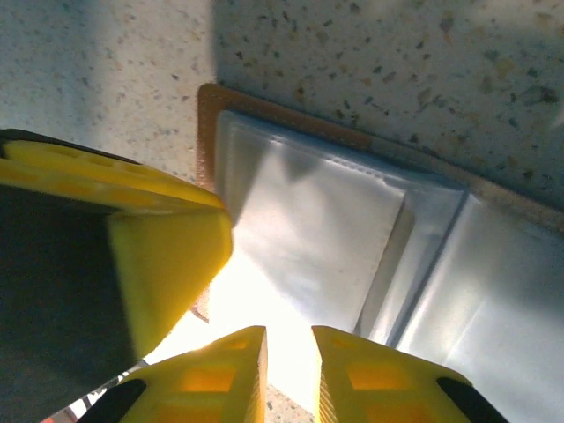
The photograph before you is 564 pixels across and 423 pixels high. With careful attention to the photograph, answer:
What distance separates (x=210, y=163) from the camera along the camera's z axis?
12.1cm

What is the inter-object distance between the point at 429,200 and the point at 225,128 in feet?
0.211

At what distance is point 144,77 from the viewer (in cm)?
13.0

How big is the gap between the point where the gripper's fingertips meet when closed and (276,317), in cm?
3.6

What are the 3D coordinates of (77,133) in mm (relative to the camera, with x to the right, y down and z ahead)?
(-106, -42, 177)

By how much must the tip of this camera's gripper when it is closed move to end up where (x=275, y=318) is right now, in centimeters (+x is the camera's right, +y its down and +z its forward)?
(-0.4, 0.4, 3.7)

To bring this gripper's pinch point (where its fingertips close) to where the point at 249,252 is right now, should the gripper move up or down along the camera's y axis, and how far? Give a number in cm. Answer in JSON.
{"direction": "up", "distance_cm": 2.2}

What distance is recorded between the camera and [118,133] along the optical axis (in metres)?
0.155

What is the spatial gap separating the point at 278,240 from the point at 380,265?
0.108 ft

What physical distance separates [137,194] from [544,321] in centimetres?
9.9

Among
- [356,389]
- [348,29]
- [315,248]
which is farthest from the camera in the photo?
[315,248]

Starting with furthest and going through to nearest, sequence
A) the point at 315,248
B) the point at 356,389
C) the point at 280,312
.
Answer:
the point at 280,312
the point at 315,248
the point at 356,389

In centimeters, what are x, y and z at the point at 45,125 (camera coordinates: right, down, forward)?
(-13.7, -5.1, 19.6)

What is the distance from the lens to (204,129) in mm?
118

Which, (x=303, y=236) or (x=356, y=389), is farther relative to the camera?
(x=303, y=236)

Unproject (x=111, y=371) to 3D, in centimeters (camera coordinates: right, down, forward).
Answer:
(-3.8, 3.4, 7.5)

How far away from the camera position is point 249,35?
3.78 inches

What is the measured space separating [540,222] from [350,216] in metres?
0.041

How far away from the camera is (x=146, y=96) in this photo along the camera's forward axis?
0.436ft

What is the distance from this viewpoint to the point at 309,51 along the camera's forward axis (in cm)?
8.8

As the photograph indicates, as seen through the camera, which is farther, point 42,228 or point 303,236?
point 303,236

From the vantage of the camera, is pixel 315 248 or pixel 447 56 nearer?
pixel 447 56

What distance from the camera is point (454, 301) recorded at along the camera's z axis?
8.7 cm

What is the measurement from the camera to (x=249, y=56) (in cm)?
9.9

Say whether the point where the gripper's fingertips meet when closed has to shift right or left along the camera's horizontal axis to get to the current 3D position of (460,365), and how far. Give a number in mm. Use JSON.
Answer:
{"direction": "right", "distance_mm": 46}

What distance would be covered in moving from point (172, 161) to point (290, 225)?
64mm
